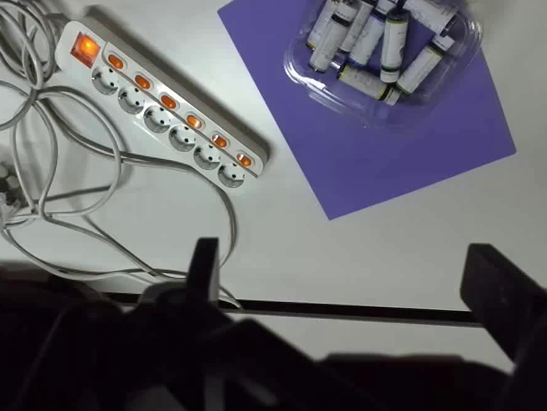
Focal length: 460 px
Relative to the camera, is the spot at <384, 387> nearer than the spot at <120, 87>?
yep

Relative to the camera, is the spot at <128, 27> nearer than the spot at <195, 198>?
yep

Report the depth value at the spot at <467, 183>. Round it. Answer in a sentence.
The camera sees the spot at <467, 183> at a depth of 63 centimetres.

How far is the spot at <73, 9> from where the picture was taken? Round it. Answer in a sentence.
The image puts the spot at <73, 9> at a depth of 60 centimetres.

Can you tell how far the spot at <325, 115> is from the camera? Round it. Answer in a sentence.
The distance from the camera to the spot at <325, 115> comes out to 62 centimetres.

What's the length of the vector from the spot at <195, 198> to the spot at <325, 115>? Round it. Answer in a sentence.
The direct distance between the spot at <195, 198> and the spot at <325, 115> works out to 24 centimetres.

